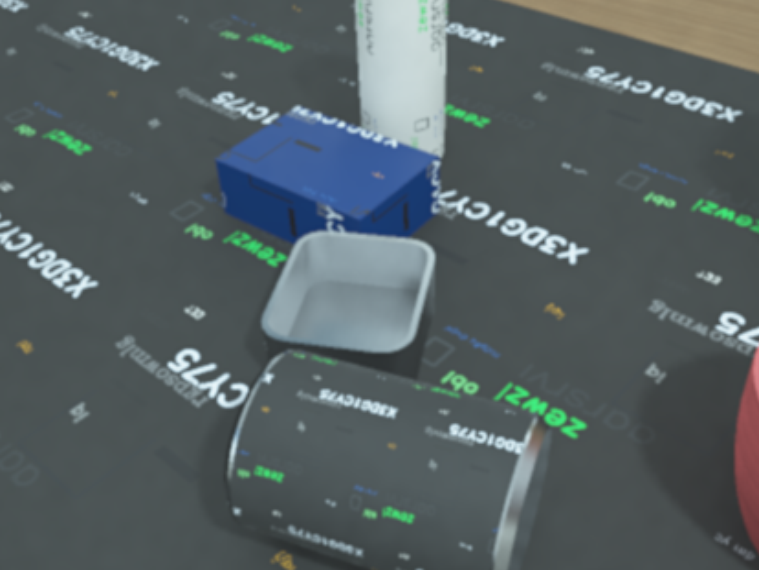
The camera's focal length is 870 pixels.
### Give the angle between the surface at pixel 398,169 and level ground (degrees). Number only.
0

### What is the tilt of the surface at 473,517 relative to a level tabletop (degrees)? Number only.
46

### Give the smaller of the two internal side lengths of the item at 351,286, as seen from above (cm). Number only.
6.8

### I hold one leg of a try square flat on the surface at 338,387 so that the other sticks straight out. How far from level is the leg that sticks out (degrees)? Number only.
83

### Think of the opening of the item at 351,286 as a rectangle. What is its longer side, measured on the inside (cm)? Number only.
7.9

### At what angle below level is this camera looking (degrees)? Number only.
40

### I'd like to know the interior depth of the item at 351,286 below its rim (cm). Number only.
3.2

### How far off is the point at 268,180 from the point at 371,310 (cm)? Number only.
9.9

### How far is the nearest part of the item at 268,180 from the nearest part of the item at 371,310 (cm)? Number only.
0.6

